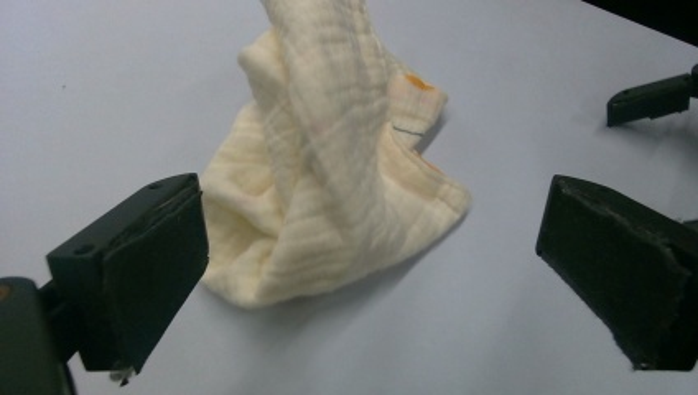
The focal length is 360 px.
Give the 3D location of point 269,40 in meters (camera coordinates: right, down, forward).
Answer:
(-0.033, -0.065, 0.148)

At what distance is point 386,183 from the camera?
0.590 feet

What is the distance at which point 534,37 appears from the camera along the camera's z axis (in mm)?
283

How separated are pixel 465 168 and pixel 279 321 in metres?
0.134

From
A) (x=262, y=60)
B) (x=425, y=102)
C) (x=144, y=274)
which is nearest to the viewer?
(x=144, y=274)

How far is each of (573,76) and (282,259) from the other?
0.830 ft

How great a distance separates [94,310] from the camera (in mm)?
61

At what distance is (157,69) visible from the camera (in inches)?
9.64

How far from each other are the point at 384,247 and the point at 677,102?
206 millimetres

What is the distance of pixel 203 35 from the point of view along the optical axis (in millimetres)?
266

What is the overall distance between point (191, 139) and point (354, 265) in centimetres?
13.4

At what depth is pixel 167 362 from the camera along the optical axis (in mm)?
150

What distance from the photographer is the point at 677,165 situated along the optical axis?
8.69 inches

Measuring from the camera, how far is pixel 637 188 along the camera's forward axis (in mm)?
210

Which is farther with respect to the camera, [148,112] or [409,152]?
[148,112]

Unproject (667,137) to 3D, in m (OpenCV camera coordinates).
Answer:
(0.209, -0.040, 0.233)

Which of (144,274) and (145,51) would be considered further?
(145,51)

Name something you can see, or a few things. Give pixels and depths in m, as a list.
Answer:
- cloth (330,173): 0.131 m
